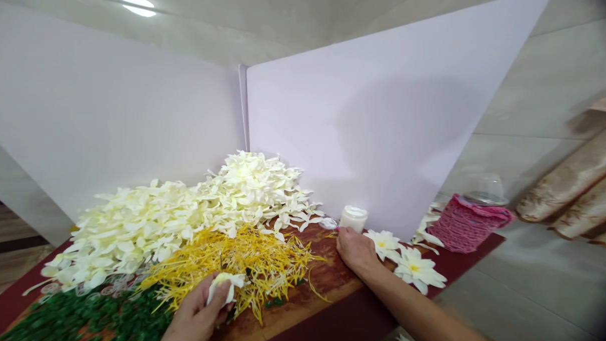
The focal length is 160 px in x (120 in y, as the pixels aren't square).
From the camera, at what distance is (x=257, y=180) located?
1.401ft

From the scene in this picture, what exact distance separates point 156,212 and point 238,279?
0.283 m

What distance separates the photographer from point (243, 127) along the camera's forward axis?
0.592 metres

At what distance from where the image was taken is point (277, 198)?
0.477 meters

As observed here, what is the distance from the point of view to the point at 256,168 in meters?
0.435

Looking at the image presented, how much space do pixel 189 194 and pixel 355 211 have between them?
1.537 ft

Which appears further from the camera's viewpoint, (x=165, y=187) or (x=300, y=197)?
(x=300, y=197)

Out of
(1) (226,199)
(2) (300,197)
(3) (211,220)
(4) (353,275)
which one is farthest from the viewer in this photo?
(2) (300,197)

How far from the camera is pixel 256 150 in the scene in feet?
2.031

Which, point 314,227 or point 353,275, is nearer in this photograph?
point 353,275

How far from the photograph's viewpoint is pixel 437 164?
1.110 feet

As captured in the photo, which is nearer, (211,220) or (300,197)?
(211,220)

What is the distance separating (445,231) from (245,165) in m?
0.576

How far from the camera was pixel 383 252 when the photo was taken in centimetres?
37.4

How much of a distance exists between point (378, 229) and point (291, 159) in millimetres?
378

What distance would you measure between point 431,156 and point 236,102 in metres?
0.620

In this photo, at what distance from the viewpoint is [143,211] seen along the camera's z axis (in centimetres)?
33.6

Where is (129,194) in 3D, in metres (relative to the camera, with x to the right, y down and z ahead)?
(-0.421, 0.078, 0.349)

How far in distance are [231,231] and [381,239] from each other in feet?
1.225

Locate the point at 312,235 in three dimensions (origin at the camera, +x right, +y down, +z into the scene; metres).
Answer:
(0.026, 0.244, 0.440)

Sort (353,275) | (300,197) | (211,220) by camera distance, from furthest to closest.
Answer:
(300,197)
(211,220)
(353,275)

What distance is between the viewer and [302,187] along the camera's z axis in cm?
54.9

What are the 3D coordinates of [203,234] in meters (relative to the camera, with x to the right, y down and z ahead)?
(-0.227, 0.194, 0.340)
